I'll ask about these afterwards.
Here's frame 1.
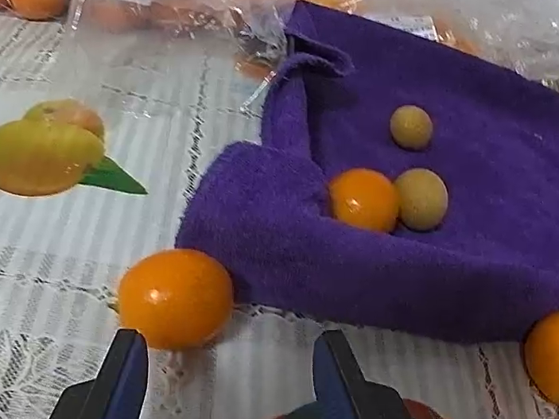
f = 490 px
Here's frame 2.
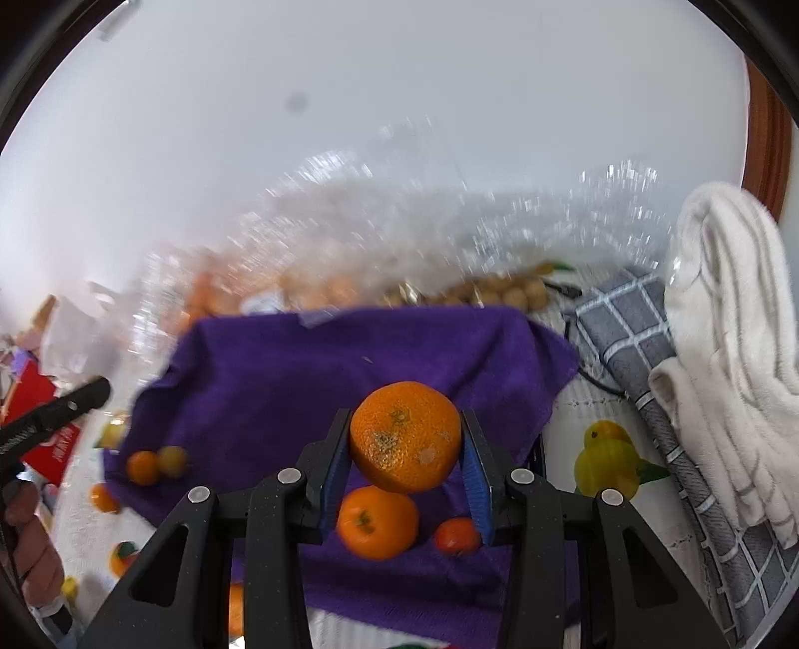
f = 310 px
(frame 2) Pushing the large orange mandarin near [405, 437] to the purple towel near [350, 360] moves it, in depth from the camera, farther
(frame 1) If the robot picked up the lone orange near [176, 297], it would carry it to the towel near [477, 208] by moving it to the right in the frame.
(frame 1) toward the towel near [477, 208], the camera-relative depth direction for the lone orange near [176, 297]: farther
